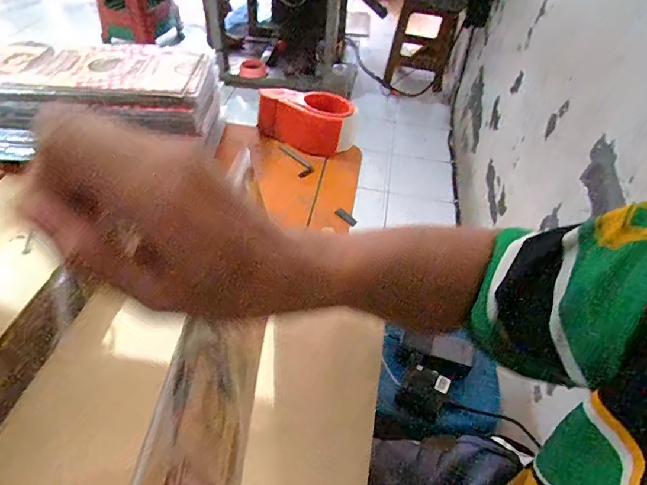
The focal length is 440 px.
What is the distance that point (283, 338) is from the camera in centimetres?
38.7

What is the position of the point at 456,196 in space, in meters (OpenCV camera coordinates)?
(0.572, -0.200, 1.881)

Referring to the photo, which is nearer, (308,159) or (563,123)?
(308,159)

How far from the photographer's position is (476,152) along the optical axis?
1.66 m

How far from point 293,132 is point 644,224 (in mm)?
468

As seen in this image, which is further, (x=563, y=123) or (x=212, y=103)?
(x=563, y=123)

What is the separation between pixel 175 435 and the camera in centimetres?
22.0

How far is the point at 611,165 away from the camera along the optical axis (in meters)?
0.77

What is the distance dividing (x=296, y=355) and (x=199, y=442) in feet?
0.48

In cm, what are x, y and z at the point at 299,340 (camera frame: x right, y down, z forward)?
(-2.2, 8.7, 39.0)

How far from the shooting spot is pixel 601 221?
0.28 m

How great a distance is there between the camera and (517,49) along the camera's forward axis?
1.74m

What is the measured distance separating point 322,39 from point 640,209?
2610 mm

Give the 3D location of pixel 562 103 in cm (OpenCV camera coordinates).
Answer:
(52.2, -30.5, 95.5)

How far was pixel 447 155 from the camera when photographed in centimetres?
214.0

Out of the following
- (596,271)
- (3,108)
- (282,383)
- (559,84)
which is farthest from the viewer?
(559,84)

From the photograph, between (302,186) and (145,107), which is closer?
(145,107)

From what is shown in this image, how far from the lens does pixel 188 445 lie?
0.770 feet

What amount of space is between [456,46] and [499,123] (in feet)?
4.54

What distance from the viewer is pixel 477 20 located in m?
2.27

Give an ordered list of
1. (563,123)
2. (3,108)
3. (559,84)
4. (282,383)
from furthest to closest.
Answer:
(563,123)
(559,84)
(3,108)
(282,383)

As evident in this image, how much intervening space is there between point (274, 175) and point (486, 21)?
1953 mm

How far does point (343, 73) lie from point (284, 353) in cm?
260.7
